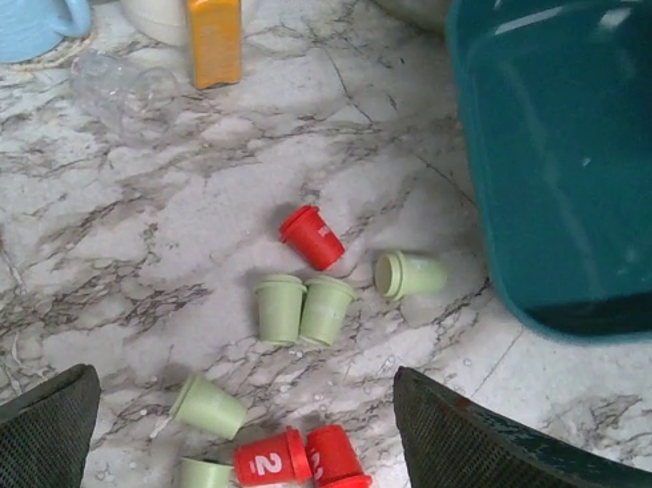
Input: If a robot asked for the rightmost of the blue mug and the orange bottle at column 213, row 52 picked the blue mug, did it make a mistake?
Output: yes
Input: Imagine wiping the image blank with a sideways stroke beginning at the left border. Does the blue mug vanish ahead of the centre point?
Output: yes
